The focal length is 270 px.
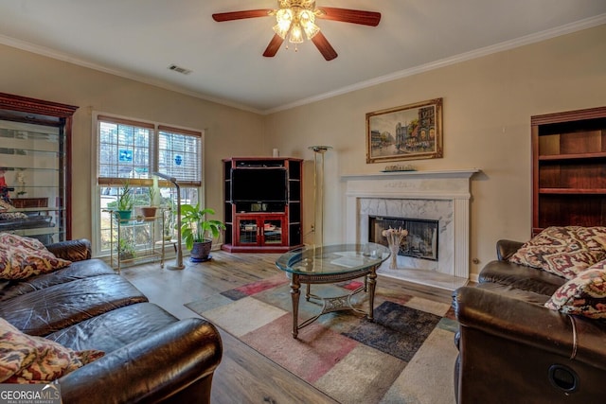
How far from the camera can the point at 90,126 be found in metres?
3.55

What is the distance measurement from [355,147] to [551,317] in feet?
11.6

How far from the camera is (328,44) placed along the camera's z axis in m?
2.38

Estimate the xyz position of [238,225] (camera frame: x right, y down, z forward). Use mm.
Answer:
(-1148, 419, 4797)

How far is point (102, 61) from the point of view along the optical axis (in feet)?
11.3

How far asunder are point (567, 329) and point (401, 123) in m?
3.24

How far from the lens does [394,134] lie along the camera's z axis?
3.86 metres

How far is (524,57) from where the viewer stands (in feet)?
9.70

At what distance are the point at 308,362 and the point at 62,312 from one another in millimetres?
1427

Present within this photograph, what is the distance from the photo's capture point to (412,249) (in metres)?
3.73

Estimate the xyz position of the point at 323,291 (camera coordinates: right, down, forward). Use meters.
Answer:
(0.22, 0.95, 2.88)

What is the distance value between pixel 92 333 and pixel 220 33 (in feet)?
9.33

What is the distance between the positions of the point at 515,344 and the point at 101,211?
4.40 metres

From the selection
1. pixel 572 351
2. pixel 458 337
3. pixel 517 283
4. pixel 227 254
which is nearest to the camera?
pixel 572 351

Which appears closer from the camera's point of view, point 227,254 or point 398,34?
point 398,34

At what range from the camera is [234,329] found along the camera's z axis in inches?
85.0

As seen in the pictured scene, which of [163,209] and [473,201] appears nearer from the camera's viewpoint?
[473,201]

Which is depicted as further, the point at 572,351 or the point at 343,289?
the point at 343,289

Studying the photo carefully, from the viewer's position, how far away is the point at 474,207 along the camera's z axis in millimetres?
3256

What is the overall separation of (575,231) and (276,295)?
264 centimetres

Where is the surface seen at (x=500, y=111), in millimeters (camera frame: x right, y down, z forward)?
(2251, -1037, 3090)

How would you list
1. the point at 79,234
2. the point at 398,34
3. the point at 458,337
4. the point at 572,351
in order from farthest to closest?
the point at 79,234
the point at 398,34
the point at 458,337
the point at 572,351

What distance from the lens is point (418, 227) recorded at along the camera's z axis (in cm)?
368
